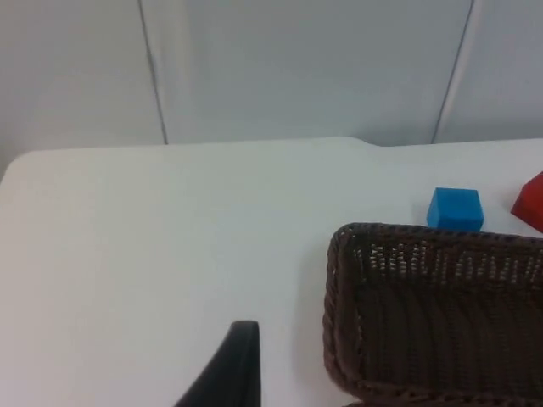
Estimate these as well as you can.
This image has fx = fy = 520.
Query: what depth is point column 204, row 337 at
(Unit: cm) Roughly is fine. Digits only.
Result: 53
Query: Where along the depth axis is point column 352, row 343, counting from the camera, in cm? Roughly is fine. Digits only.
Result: 49
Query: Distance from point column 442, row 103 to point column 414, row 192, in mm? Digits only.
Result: 150
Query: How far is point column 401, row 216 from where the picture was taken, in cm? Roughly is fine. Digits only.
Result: 65
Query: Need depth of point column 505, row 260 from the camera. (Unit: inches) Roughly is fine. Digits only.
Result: 21
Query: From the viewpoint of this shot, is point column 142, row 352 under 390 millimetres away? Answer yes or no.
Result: No
